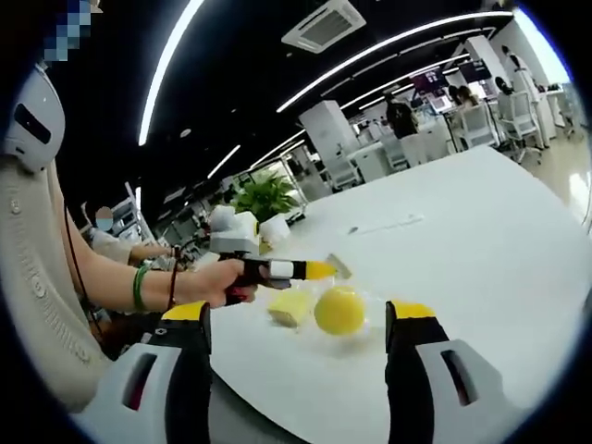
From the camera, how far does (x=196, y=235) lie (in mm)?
5301

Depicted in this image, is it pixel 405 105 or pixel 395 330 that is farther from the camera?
pixel 405 105

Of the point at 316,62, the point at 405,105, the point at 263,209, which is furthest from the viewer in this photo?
the point at 316,62

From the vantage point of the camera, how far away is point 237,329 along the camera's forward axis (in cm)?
45.5

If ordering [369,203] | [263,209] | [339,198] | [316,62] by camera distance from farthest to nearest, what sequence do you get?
[316,62]
[339,198]
[263,209]
[369,203]

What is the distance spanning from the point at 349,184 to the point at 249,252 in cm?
341.3

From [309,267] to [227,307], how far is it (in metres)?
0.492

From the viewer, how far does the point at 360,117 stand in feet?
17.536

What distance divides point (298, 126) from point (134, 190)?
4.768 meters

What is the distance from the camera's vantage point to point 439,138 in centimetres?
222.7

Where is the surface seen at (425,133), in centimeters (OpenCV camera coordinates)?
(192.6, -128.8, 227.1)

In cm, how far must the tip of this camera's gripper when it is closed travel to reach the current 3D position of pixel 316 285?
37.9

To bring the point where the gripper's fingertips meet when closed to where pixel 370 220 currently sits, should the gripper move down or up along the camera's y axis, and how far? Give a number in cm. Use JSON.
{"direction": "up", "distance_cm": 5.0}

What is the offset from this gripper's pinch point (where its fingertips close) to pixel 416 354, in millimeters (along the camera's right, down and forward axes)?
(37, 0, -74)

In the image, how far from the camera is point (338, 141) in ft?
16.494

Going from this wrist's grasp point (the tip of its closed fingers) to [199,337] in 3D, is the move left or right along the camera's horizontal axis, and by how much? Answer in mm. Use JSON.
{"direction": "left", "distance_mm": 57}

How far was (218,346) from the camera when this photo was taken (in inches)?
16.12

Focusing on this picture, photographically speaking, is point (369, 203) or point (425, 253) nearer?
point (425, 253)

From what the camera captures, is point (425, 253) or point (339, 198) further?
point (339, 198)

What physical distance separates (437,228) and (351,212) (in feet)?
1.516

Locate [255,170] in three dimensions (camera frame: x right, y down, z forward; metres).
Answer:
(-1.185, -1.388, 5.389)

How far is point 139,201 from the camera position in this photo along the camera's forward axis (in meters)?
3.785

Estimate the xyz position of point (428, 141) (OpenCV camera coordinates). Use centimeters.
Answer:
(199.3, -116.9, 229.7)

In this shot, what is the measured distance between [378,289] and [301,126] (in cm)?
567.0

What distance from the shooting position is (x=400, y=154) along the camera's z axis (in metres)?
2.763

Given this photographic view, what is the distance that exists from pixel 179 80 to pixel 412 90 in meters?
6.188

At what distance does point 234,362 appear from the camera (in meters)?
0.336
